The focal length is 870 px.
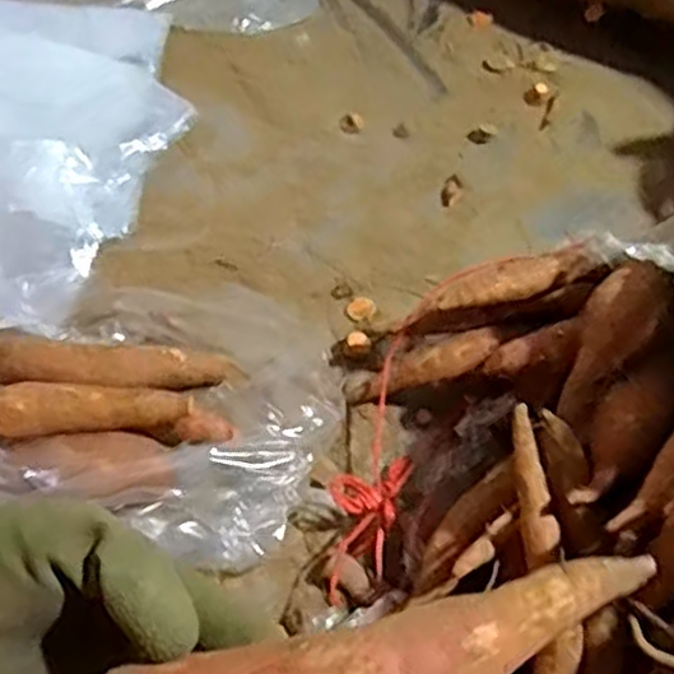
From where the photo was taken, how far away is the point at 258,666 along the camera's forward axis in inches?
10.56

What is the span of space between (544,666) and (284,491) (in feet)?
0.545

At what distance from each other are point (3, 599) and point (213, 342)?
12.29 inches

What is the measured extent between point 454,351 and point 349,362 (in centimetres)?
7.7

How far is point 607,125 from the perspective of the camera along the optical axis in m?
0.710

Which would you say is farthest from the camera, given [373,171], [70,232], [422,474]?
[373,171]

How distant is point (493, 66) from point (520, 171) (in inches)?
4.53

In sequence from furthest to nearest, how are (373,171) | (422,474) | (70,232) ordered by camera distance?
(373,171) → (70,232) → (422,474)

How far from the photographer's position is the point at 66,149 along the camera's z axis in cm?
62.4

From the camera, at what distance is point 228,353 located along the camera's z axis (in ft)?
1.908

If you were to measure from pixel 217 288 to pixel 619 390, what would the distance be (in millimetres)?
289

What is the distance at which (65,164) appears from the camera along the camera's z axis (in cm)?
62.1

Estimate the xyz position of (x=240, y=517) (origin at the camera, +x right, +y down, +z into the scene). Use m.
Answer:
(-0.054, 0.101, 0.481)

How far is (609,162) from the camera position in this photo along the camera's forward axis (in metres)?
0.688

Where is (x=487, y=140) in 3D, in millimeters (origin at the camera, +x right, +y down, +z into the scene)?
(120, -155, 696)

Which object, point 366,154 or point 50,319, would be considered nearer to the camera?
point 50,319

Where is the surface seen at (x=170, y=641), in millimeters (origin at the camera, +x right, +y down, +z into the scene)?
(-54, 100, 280)

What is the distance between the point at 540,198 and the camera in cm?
66.3

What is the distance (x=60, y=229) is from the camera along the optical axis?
608 millimetres

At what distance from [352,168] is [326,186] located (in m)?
0.026

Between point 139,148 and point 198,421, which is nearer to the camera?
point 198,421

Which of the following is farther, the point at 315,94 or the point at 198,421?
the point at 315,94

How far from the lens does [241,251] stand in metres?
0.637
